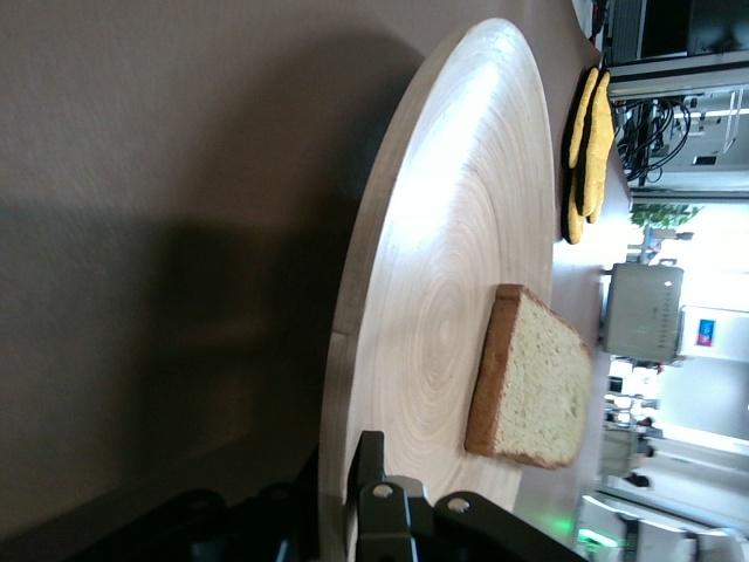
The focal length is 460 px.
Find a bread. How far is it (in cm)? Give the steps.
Position in the image: (531, 395)
Edge pixels: (518, 460), (550, 310)
Size in the image = √((550 - 518)² + (460 - 310)²) = 153 px
Physical size ≈ 10.8 cm
Depth = focal length × physical size / size in the image = 460 × 10.8 / 153 = 32.5 cm
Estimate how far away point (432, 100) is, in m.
0.15
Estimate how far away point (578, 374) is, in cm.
37.0
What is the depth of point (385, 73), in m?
0.20
